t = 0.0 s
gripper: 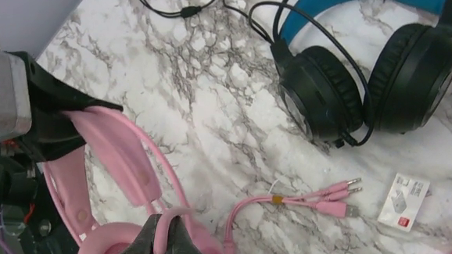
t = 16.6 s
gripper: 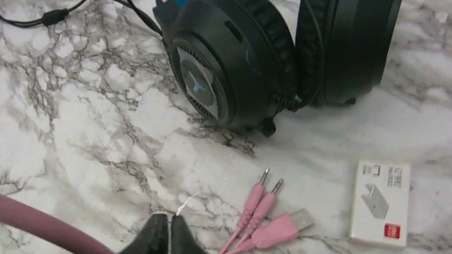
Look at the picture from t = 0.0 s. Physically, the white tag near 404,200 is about 5.5 cm in length.
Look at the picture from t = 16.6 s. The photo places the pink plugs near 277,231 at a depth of 22.8 cm.
